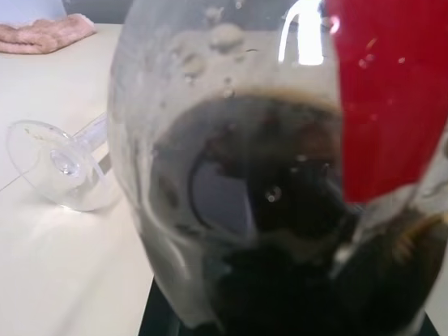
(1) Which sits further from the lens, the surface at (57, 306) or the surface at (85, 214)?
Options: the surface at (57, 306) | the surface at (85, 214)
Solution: the surface at (85, 214)
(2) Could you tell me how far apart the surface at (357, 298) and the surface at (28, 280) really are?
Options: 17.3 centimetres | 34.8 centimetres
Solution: 17.3 centimetres
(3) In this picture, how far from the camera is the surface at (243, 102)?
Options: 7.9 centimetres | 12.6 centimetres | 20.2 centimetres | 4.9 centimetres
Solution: 20.2 centimetres
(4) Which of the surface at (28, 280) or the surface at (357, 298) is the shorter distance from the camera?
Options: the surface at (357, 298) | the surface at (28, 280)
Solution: the surface at (357, 298)
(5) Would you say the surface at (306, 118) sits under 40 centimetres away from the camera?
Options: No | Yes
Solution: Yes
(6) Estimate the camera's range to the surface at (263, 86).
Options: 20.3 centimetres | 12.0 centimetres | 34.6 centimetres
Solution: 20.3 centimetres
